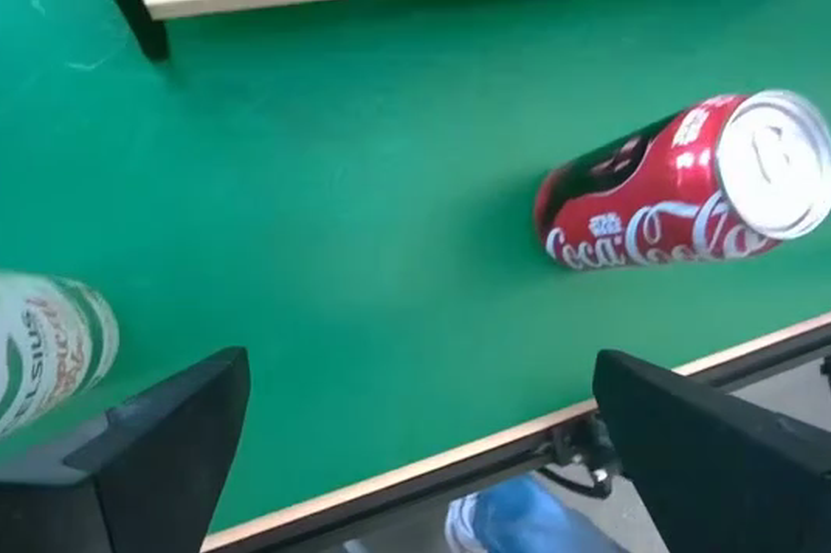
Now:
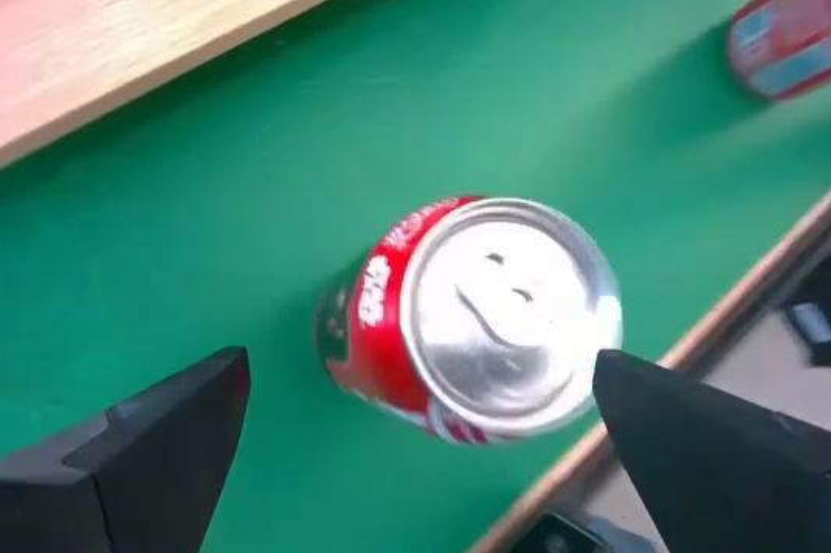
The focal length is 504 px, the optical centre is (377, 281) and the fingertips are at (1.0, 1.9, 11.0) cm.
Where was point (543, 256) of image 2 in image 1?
[795, 138]
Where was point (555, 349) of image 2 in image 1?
[800, 192]
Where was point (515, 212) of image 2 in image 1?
[788, 105]
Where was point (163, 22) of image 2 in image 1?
out of view
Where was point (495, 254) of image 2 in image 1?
[776, 127]
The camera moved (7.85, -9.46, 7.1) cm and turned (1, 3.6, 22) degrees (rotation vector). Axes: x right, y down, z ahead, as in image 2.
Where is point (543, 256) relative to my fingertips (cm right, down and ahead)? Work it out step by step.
Match in image 1: (795, 138)
Lens distortion: small
Corrected for the turn = (795, 138) rotated by (-1, -3.6, -22) degrees = (666, 21)
Parallax in y = 21 - 256 = -235 px
Pixels from centre = 21 - 281 = -260 px
Depth = (focal length × move down - pixels from centre × move ahead) / parallax = (504 × (-9.46) - (-260) × 7.1) / (-235) = (-4767.84 - (-1846)) / (-235) = -2921.84 / (-235) = 12.4 cm
Right of the camera = (x - centre x) × depth / focal length = (543 - 377) × 12.4 / 504 = 4.1 cm
Down from the camera = (y - centre y) × depth / focal length = (256 - 281) × 12.4 / 504 = -0.6 cm
Offset = (right, down, depth) - fingertips = (4.1, -0.6, 12.4) - (1.0, 1.9, 11.0) = (3.1, -2.5, 1.4) cm
Between the fingers? no
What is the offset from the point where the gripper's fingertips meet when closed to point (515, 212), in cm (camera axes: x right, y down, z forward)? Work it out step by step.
Match in image 1: (788, 105)
Lens distortion: small
Corrected for the turn = (788, 105) rotated by (-1, -3.6, -22) degrees = (648, -6)
Parallax in y = -6 - 212 = -218 px
Pixels from centre = -6 - 281 = -287 px
Depth = (focal length × move down - pixels from centre × move ahead) / parallax = (504 × (-9.46) - (-287) × 7.1) / (-218) = (-4767.84 - (-2037.7)) / (-218) = -2730.14 / (-218) = 12.5 cm
Right of the camera = (x - centre x) × depth / focal length = (515 - 377) × 12.5 / 504 = 3.4 cm
Down from the camera = (y - centre y) × depth / focal length = (212 - 281) × 12.5 / 504 = -1.7 cm
Offset = (right, down, depth) - fingertips = (3.4, -1.7, 12.5) - (1.0, 1.9, 11.0) = (2.4, -3.6, 1.5) cm
Between the fingers? no
